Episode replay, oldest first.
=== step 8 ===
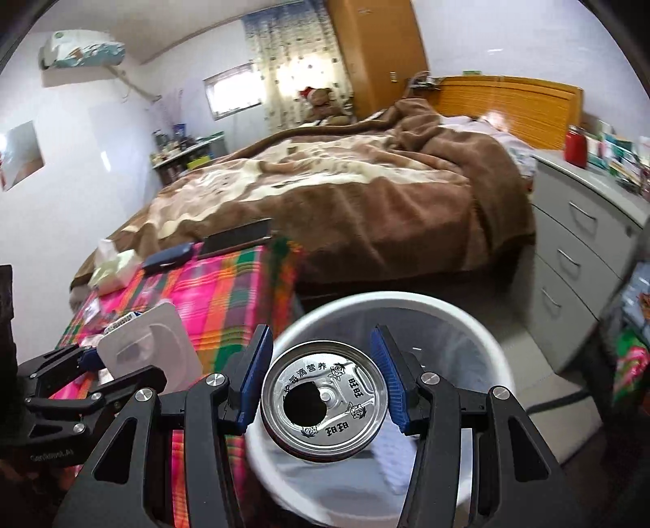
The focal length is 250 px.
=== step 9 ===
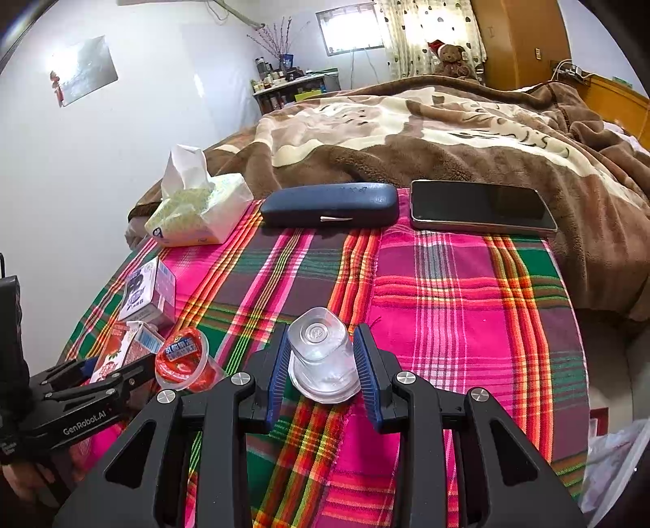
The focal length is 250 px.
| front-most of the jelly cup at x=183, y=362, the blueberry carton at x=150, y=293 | the jelly cup |
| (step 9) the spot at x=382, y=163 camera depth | 37 centimetres |
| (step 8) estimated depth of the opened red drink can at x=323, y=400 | 9 centimetres |
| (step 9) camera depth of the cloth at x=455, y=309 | 15 centimetres |
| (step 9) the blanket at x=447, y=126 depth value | 58 centimetres |
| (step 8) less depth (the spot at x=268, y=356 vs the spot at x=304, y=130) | the spot at x=268, y=356 |
